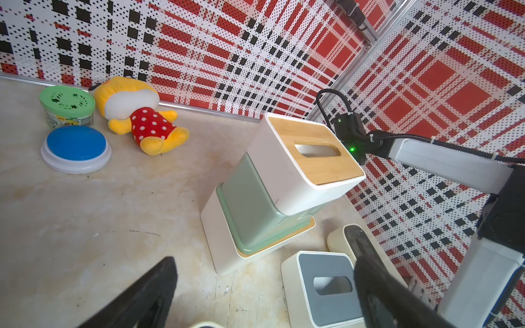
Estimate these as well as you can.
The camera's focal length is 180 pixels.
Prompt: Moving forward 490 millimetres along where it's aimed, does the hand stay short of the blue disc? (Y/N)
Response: N

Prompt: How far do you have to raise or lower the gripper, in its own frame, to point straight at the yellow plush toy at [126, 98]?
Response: up: 27 millimetres

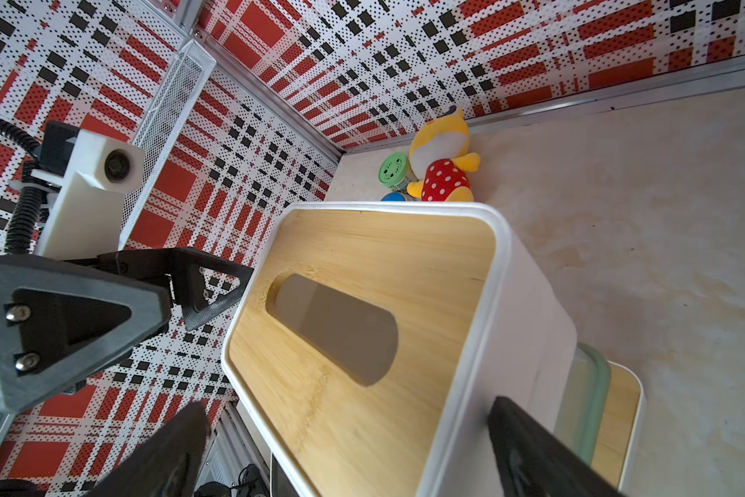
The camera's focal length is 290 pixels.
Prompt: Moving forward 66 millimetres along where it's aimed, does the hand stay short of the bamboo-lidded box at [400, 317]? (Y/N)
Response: N

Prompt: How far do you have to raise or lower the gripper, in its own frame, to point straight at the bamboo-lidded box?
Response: up: 14 millimetres

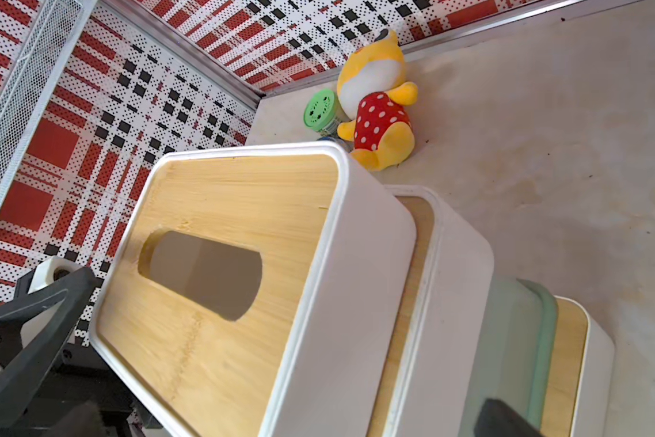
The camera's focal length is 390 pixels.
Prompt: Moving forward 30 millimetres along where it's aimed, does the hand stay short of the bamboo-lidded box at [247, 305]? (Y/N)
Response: Y

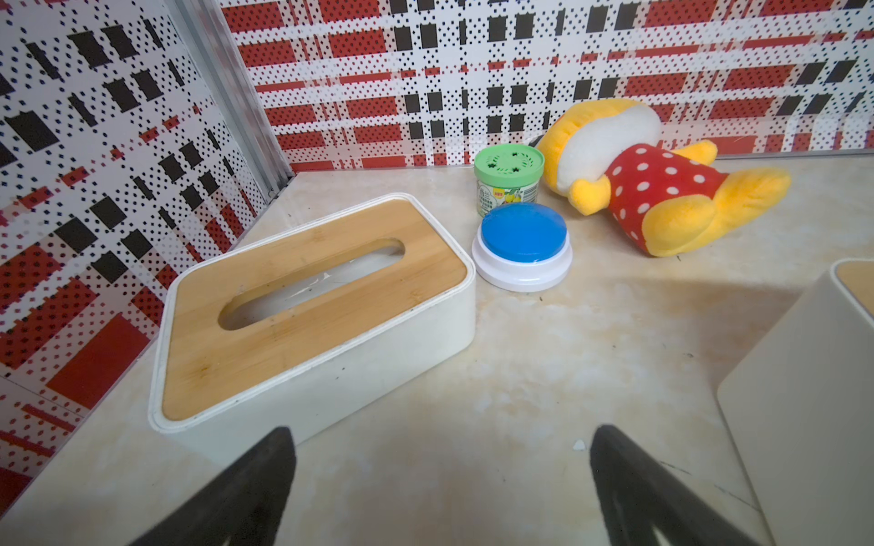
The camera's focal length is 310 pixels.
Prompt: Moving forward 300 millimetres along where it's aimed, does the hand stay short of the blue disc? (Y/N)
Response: N

